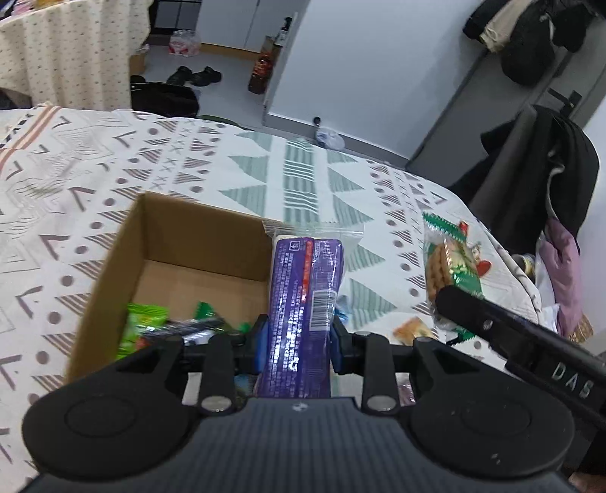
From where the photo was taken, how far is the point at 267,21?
72.44 inches

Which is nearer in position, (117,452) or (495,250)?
(117,452)

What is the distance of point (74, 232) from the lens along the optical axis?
0.281 m

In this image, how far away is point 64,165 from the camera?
1.082 ft

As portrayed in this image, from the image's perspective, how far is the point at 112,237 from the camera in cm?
30.1

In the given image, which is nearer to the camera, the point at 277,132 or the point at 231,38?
the point at 277,132

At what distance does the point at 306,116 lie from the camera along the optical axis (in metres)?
1.461

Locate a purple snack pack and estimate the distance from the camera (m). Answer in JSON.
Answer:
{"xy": [305, 300], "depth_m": 0.140}

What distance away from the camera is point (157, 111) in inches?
35.40

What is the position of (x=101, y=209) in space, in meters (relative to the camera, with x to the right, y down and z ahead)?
(-0.274, -0.060, 0.319)

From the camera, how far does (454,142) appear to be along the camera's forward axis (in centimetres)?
129.6

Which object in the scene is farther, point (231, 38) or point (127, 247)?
point (231, 38)

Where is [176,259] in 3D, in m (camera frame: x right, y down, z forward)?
(-0.137, 0.008, 0.296)

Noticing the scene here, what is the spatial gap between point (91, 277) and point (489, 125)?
1551 millimetres

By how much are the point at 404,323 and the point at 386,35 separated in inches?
54.55

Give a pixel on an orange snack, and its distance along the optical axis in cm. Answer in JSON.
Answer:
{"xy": [411, 327], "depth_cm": 35.0}

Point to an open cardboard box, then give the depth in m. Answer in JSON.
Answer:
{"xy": [113, 265], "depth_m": 0.194}

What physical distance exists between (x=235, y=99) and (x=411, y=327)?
5.602 feet

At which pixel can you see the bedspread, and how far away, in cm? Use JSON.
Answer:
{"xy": [227, 162], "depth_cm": 45.5}

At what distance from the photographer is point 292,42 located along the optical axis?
1110 mm

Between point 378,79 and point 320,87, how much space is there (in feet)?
1.040
